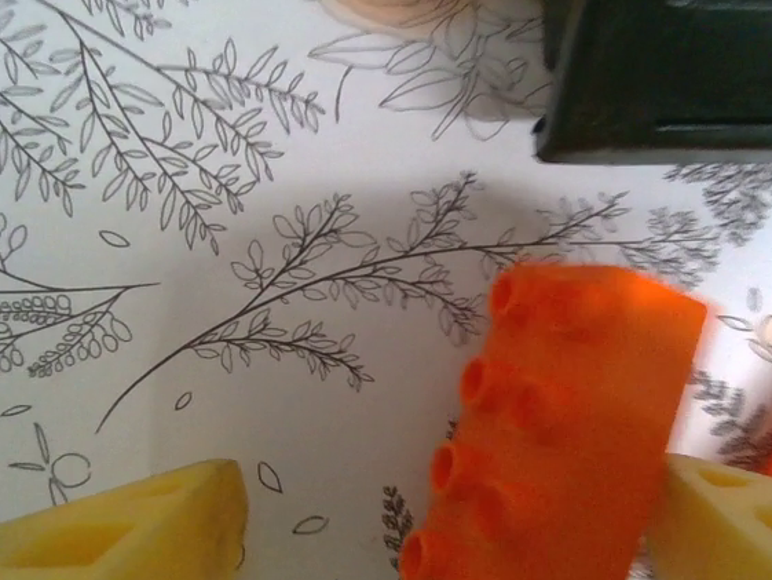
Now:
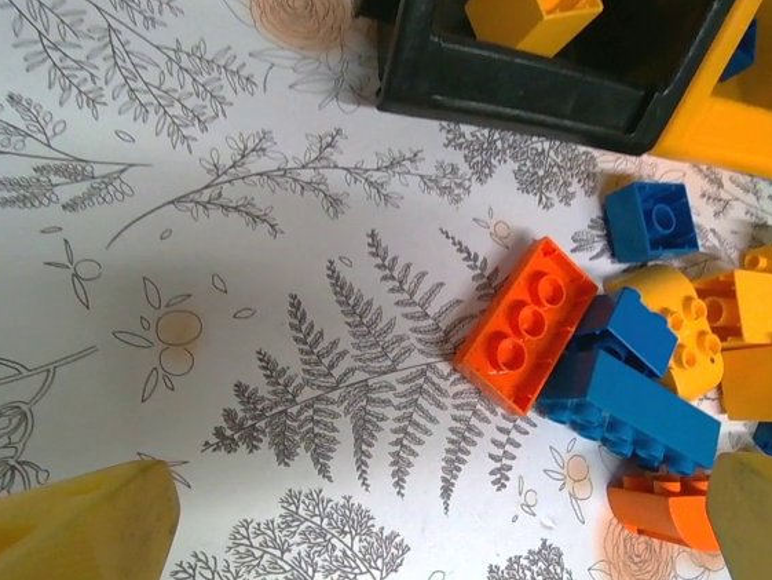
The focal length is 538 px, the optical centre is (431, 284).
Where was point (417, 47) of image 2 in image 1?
[633, 29]
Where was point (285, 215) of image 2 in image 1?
[375, 348]
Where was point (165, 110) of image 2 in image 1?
[174, 183]
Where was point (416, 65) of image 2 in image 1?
[626, 69]
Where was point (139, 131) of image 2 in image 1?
[136, 227]
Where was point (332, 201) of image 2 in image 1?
[457, 313]
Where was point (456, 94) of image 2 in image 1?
[716, 113]
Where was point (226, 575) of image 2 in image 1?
out of view
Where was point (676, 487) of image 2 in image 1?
out of view
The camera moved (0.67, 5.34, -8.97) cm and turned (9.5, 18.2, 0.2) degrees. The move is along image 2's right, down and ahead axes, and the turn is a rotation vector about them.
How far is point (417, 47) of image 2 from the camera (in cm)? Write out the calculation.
In image 1: (633, 29)
Lens distortion: small
Corrected for the turn = (633, 29) rotated by (-9.5, -18.2, -0.2) degrees = (446, 143)
Shift in y = 143 - 47 = 96 px
Pixels from centre = 143 - 284 = -141 px
Depth = (focal length * move down - pixels from centre * move ahead) / shift = (538 * 5.34 - (-141) * (-8.97)) / 96 = (2872.92 - 1264.77) / 96 = 1608.15 / 96 = 16.8 cm
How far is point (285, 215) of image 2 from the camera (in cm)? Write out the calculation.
In image 1: (375, 348)
Lens distortion: small
Corrected for the turn = (375, 348) rotated by (-9.5, -18.2, -0.2) degrees = (184, 453)
Shift in y = 453 - 215 = 238 px
Pixels from centre = 453 - 284 = 169 px
Depth = (focal length * move down - pixels from centre * move ahead) / shift = (538 * 5.34 - 169 * (-8.97)) / 238 = (2872.92 - (-1515.93)) / 238 = 4388.85 / 238 = 18.4 cm
